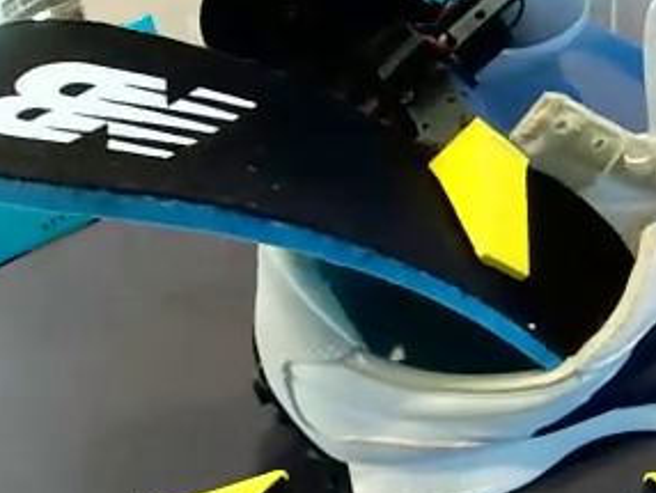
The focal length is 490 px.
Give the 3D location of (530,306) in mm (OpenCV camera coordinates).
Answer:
(51, 15, 114)

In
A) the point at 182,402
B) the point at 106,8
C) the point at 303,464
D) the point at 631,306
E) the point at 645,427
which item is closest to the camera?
the point at 631,306

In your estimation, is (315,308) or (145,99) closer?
(145,99)

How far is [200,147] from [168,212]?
15 mm

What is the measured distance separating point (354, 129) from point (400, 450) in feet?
0.32

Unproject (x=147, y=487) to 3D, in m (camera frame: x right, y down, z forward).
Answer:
(-0.101, 0.117, 0.217)

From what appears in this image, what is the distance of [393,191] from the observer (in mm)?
111

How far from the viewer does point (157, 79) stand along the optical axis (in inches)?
3.70

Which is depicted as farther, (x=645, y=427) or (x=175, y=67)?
(x=645, y=427)

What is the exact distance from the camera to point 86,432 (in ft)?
0.84

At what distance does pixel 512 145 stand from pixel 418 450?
0.10 meters

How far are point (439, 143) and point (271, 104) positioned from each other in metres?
0.06

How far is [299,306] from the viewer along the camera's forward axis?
0.13 meters

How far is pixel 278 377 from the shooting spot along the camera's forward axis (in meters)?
0.14

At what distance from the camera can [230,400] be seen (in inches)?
9.66

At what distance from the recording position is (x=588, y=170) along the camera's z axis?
15.2 centimetres

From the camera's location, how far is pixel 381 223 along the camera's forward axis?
99mm

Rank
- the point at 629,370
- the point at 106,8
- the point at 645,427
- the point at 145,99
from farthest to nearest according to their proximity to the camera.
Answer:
the point at 106,8 > the point at 645,427 > the point at 629,370 > the point at 145,99

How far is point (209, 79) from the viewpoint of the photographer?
10.2 centimetres

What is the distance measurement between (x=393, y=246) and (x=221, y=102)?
0.05 m

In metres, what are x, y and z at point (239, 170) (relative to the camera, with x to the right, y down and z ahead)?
(-0.016, -0.014, 0.086)

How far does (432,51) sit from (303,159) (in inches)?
3.56

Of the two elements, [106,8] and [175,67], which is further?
[106,8]
